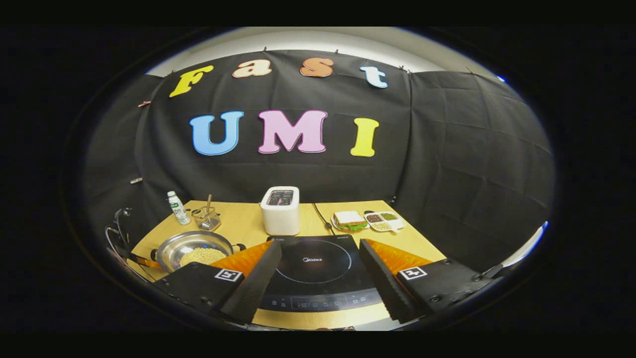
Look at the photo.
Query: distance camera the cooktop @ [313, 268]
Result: Around 12.7 inches.
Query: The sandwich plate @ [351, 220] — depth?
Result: Around 21.6 inches.
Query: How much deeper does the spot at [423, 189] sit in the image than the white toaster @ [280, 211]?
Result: Around 13.4 inches.
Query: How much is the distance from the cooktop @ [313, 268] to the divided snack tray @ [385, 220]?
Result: Around 15.8 inches.
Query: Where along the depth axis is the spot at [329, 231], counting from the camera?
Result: Around 21.4 inches.
